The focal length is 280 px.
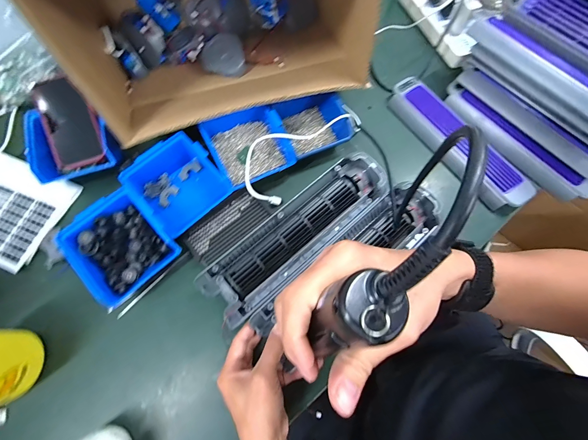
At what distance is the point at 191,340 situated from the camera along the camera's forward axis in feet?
1.33

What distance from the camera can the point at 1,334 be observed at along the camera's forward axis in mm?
361

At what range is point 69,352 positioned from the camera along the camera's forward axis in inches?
16.94

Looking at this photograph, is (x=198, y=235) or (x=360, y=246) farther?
(x=198, y=235)

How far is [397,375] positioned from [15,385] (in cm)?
55.1

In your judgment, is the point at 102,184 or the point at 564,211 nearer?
the point at 102,184

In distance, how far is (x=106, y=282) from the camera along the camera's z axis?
1.332 feet

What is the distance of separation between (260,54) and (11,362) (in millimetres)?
610

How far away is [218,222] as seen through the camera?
18.04 inches

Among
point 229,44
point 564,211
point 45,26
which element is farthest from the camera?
point 564,211

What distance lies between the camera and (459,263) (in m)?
0.22

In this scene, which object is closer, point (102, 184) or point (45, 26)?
point (45, 26)

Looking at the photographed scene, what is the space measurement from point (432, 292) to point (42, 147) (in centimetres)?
58.9

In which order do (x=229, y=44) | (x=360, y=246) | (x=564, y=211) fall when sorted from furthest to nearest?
(x=564, y=211) → (x=229, y=44) → (x=360, y=246)

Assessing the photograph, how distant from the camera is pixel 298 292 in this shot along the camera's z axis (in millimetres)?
175

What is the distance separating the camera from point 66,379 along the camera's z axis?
0.41 m

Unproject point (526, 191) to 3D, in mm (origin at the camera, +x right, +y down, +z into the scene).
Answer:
(388, -48, 471)

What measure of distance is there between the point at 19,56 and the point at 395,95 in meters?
0.72

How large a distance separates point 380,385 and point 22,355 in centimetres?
52.3

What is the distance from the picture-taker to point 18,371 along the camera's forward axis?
0.36 m

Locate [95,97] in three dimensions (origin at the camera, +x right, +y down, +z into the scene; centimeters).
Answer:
(-26.6, -16.4, 37.8)

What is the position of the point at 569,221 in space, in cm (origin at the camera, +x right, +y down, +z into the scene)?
(93.4, 0.5, 95.8)

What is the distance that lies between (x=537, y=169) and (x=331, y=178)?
37.5cm
